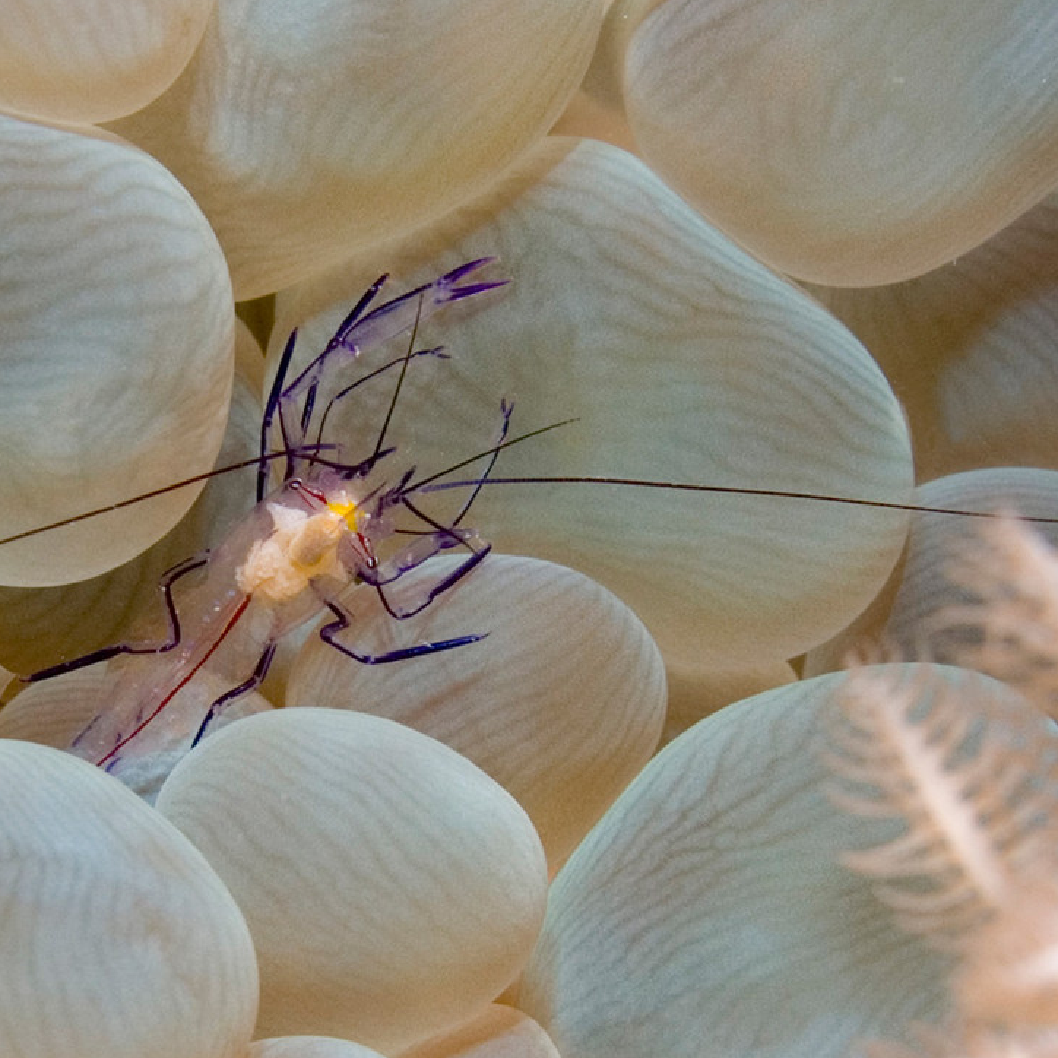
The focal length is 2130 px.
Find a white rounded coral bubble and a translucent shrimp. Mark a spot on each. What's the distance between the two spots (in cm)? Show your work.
White rounded coral bubble: pixel (648, 411), depth ≈ 8.3 cm
Translucent shrimp: pixel (316, 535), depth ≈ 9.6 cm
Offset in the image plane ≈ 1.4 cm
Depth offset = 9.6 - 8.3 = 1.3 cm
Distance = √(offset in the image plane² + depth offset²) = √(1.4² + 1.3²) = 1.9 cm
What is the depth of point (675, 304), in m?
0.082
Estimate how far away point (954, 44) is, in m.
0.081
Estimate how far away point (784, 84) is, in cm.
8.2
